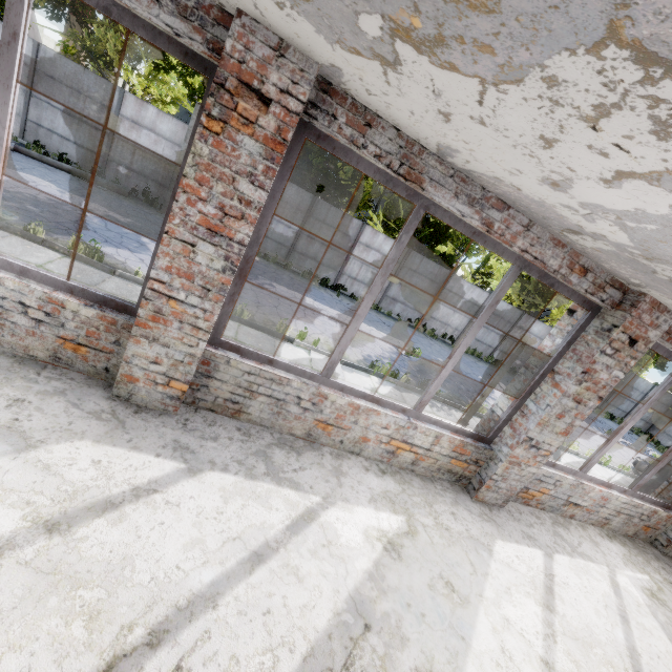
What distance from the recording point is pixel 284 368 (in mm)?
3637

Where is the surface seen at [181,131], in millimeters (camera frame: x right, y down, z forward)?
(-6738, -8885, 14617)

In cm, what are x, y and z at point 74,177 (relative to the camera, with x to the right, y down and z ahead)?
(-1014, -612, 1301)

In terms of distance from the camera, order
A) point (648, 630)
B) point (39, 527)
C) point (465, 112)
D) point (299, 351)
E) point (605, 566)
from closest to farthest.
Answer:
1. point (465, 112)
2. point (39, 527)
3. point (648, 630)
4. point (605, 566)
5. point (299, 351)

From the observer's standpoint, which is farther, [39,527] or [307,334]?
[307,334]

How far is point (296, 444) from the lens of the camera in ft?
12.5

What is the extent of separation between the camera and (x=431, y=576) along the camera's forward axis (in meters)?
3.10

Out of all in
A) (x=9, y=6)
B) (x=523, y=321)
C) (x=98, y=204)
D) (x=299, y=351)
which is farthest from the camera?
(x=523, y=321)

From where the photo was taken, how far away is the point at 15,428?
2.46m

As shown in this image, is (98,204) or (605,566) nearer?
(605,566)

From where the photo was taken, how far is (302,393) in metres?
3.67

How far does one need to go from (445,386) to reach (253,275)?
8.54 metres

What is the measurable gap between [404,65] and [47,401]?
11.5 feet

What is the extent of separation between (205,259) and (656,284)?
4.02 meters

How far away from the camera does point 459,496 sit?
448cm

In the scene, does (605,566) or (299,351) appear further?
(299,351)

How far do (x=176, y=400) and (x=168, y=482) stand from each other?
82cm

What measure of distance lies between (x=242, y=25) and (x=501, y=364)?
23.7 metres

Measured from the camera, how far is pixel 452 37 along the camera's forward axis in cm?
135

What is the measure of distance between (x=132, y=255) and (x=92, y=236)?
1089 millimetres

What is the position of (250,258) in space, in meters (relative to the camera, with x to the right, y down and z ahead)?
(-0.79, -0.71, 3.11)

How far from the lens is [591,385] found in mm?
4000

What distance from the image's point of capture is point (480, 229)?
3.25m
